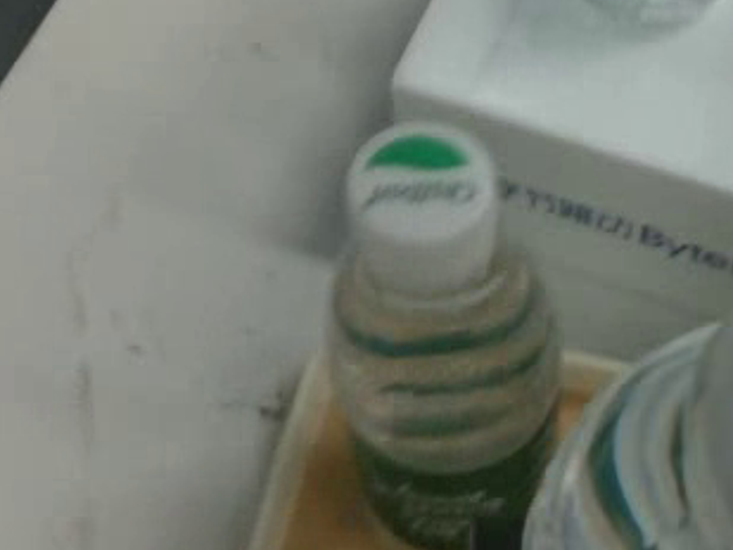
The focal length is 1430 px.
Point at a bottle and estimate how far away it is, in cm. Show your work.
Pixel: (447, 337)
Edge pixels: (330, 339), (556, 339)
Size in the image = 556 − 330 = 226 px
Real size ≈ 5.5 cm
Depth = focal length × real size ÷ size in the image = 1430 × 5.5 ÷ 226 = 34.8 cm
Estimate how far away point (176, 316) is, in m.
0.503
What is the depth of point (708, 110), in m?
0.531
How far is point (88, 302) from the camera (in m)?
0.506
